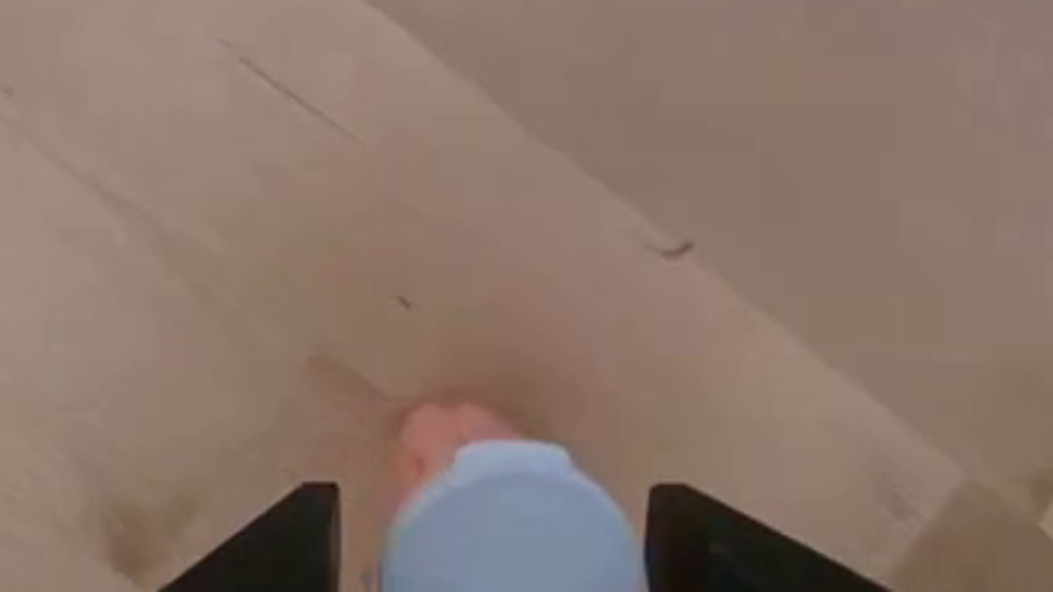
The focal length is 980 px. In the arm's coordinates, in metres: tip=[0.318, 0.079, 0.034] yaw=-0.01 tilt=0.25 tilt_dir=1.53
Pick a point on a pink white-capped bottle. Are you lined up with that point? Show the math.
Pink white-capped bottle: at (507, 578)
Going straight down, the gripper lands at: (510, 521)
Error right in the picture ≈ -0.001 m
Error up in the picture ≈ -0.002 m
Picture right, in the arm's axes = (cos(yaw), sin(yaw)) = (cos(-0.01), sin(-0.01)) = (1.000, -0.010)
Picture up, in the arm's axes = (-sin(yaw), cos(yaw)) = (0.010, 1.000)
Move = error right × picture right + error up × picture up = -0.001 × (1.000, -0.010) + (-0.002) × (0.010, 1.000) = (-0.001, -0.002) m
Target = tip + move = (0.318, 0.079) + (-0.001, -0.002) = (0.317, 0.077) m
Distance to move = √((-0.001)² + (-0.002)²) = 0.002 m
Lined up (within 0.02 m)? 0.002 < 0.02, so yes
